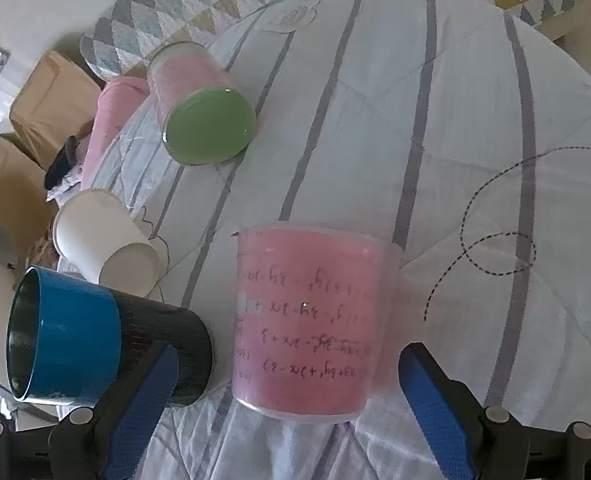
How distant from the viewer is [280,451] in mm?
141

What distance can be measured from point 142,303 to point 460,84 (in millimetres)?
216

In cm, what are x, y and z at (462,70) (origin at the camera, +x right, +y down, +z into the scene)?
(10.0, -10.3, 16.8)

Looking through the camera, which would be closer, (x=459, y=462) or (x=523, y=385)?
(x=459, y=462)

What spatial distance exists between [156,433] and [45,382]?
0.11 m

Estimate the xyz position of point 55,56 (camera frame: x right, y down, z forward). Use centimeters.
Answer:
(-97.5, -77.8, 98.0)

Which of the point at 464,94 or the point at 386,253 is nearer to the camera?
the point at 386,253

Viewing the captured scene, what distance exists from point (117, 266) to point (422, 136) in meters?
0.20

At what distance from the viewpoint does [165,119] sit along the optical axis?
199 millimetres

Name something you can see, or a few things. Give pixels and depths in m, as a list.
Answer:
- blue tin (95,339): 0.121 m
- pink translucent cup (310,323): 0.107 m

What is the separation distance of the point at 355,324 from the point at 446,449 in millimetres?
53

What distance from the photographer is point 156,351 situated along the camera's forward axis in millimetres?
99

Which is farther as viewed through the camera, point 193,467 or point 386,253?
point 193,467

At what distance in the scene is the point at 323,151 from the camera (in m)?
0.20

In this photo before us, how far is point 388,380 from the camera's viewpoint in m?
0.13

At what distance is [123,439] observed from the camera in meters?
0.07

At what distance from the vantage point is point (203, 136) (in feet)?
0.71

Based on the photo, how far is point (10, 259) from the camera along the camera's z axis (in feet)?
5.38
